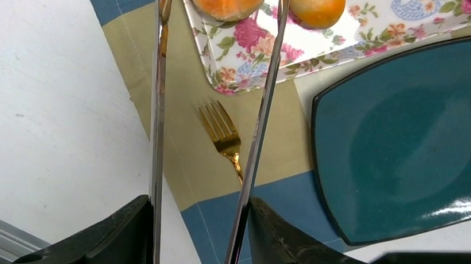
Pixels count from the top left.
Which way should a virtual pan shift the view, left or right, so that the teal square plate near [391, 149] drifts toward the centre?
right

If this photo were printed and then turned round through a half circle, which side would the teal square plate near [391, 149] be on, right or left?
left

